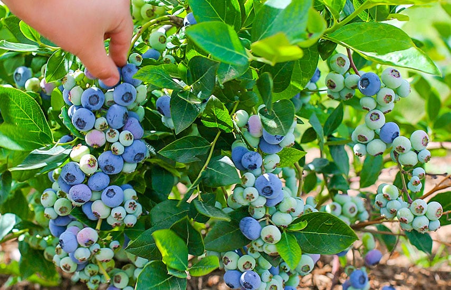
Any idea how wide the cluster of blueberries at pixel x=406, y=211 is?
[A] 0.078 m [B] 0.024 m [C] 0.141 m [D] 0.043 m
D
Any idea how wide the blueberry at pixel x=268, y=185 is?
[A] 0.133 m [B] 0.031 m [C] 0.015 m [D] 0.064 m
C
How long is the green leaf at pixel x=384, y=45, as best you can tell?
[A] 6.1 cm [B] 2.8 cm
A
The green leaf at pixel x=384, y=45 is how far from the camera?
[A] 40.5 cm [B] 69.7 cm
A
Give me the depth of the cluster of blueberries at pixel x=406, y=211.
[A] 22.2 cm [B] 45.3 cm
B
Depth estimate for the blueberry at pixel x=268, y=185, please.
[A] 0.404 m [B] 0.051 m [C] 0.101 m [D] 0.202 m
A
